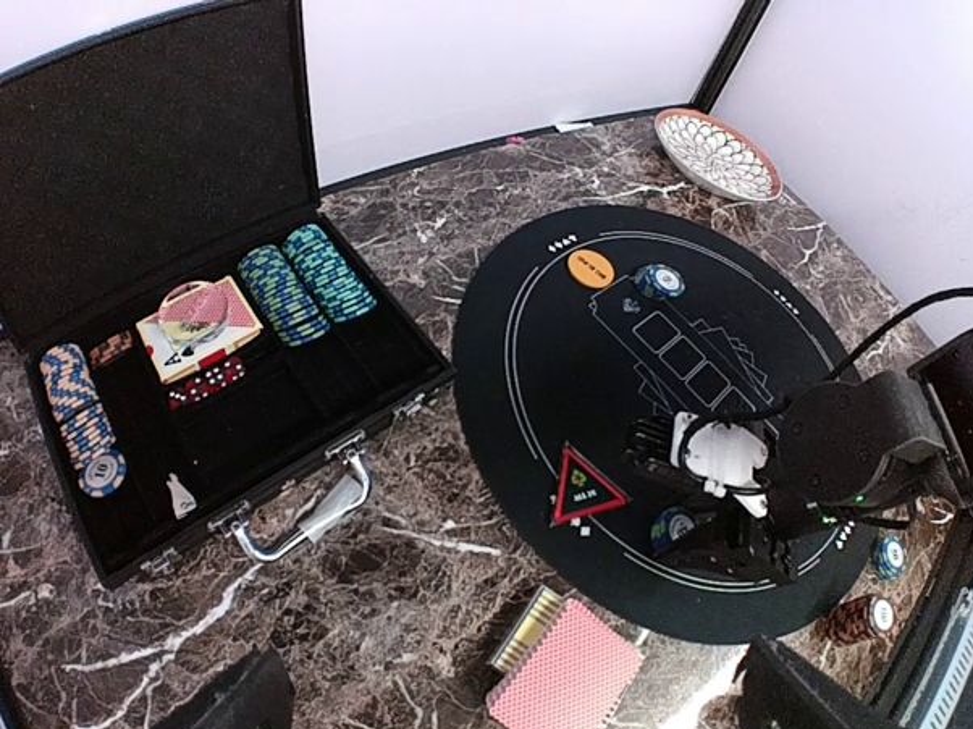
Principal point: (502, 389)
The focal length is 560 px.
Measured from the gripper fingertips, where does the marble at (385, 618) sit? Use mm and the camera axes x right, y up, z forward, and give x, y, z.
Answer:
(-80, -97, 249)
